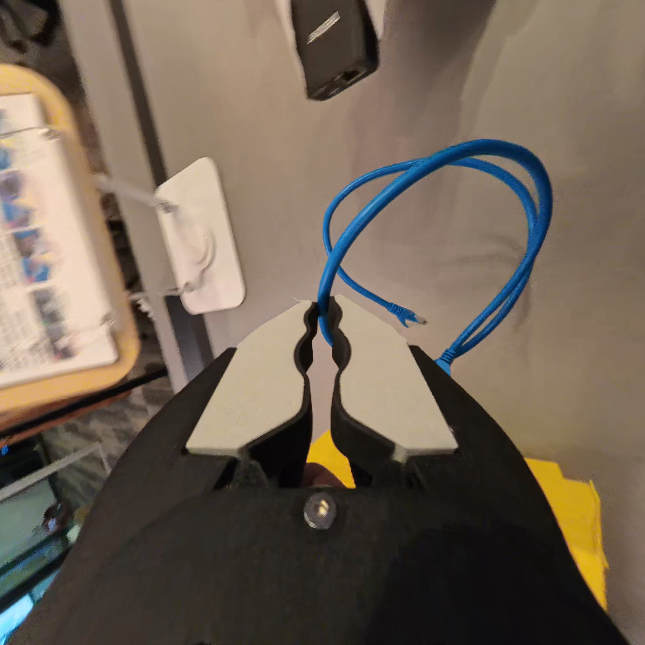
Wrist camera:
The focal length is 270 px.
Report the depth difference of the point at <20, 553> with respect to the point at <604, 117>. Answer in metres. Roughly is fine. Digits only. 3.66
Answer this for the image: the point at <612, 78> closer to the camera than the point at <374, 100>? Yes.
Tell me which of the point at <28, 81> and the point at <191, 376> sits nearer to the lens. point at <28, 81>
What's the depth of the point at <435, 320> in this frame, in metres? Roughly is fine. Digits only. 0.29
